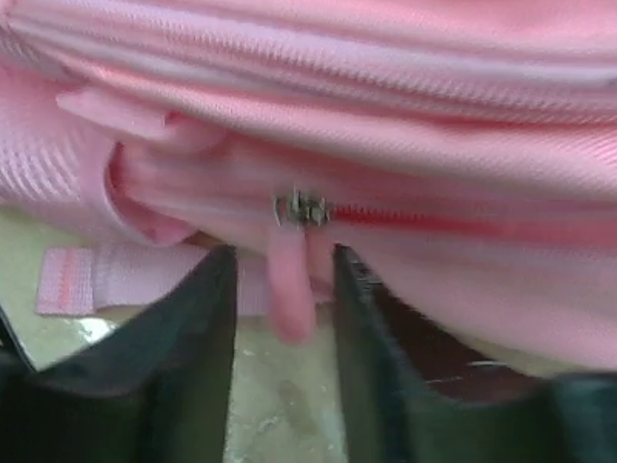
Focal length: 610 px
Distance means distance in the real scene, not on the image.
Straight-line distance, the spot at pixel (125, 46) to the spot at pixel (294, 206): 0.05 m.
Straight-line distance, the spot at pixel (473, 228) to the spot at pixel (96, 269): 0.14 m.
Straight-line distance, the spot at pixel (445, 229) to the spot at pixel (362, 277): 0.04 m.
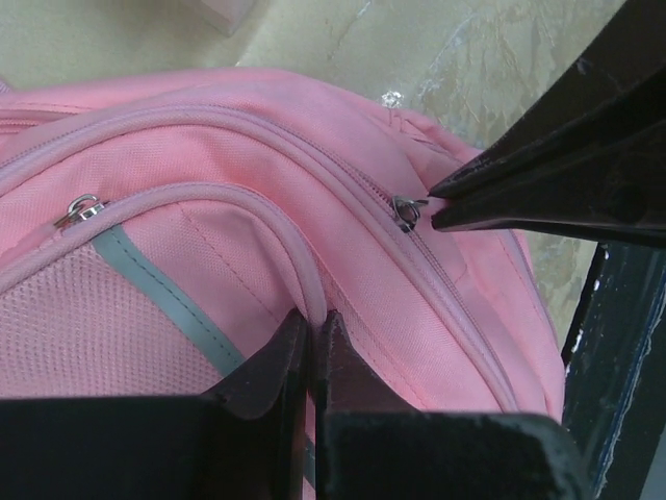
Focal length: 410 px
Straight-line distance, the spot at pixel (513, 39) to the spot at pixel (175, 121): 0.24 m.
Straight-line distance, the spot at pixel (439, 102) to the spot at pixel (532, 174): 0.17 m.
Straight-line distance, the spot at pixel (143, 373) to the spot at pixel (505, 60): 0.28 m.
